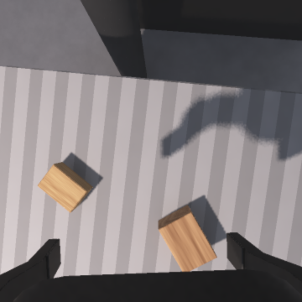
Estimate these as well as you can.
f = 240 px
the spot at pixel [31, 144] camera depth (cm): 28
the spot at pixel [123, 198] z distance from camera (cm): 28
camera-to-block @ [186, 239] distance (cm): 25
